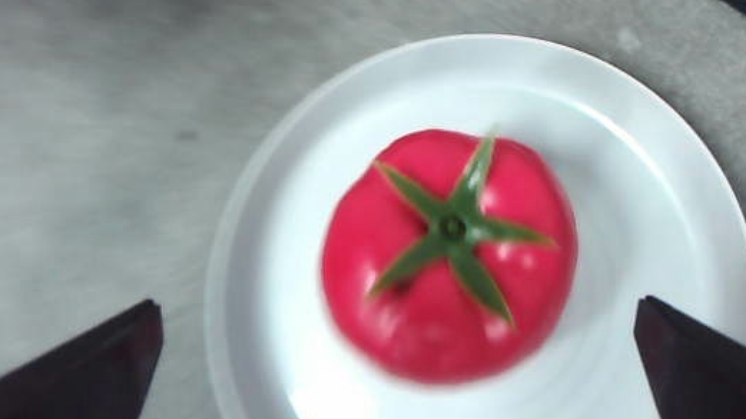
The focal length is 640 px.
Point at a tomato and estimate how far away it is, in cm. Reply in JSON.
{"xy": [451, 243], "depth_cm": 17.8}
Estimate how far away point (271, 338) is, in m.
0.245
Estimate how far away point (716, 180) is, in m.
0.214
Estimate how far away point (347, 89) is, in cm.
25.7
